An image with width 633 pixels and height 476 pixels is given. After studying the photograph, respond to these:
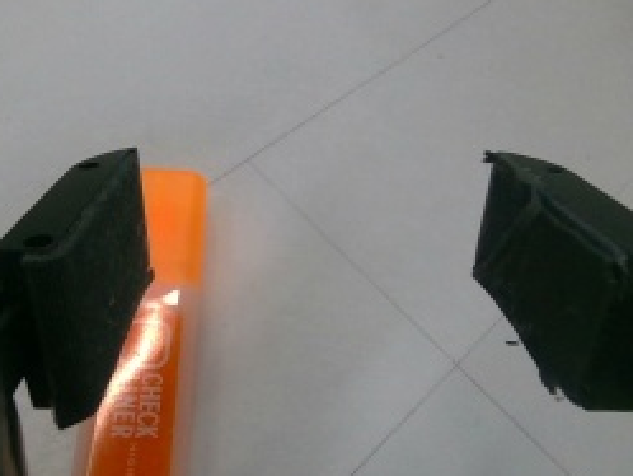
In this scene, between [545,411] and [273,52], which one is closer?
[545,411]

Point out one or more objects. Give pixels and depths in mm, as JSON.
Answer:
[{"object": "orange highlighter", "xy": [148, 406], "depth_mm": 124}]

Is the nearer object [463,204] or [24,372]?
[24,372]

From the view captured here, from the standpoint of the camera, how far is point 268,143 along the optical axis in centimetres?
18.9

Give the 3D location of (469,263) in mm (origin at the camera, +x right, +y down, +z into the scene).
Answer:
(48, 8, 177)

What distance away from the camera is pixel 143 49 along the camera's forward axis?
202 mm

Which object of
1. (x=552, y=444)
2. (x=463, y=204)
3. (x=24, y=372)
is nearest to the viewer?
(x=24, y=372)

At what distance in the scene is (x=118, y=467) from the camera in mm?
117

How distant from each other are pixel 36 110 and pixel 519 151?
0.170 m

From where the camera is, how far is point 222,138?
0.614 feet

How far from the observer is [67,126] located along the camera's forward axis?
18.0cm

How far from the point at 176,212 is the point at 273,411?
60 mm

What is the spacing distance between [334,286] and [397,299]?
0.019 m

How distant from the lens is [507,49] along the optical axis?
23.0 cm

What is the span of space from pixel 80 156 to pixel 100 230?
0.101 m

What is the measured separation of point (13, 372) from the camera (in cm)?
7.7

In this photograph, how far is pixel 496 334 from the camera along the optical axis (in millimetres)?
167

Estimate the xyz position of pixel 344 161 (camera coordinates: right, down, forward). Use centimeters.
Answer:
(0.9, -2.6, 19.0)
